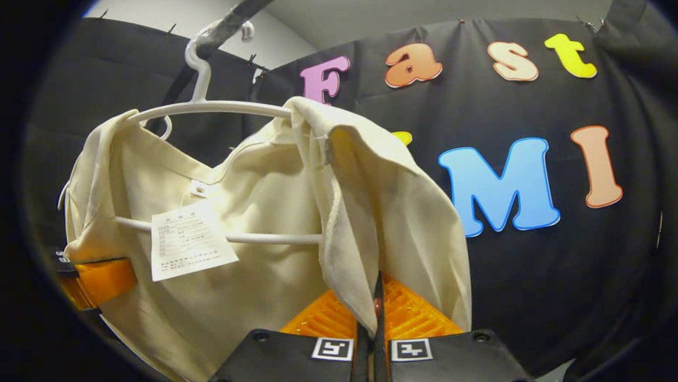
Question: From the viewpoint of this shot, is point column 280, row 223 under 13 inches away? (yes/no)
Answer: Yes.

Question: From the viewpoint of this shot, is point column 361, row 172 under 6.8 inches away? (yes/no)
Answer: Yes.

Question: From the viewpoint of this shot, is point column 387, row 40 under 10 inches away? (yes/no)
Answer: No.

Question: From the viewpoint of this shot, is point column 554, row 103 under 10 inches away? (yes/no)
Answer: No.

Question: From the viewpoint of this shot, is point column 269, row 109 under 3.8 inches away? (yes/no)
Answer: No.

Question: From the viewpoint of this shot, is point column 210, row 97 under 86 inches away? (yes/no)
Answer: Yes.

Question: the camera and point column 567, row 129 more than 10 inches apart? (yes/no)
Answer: Yes.

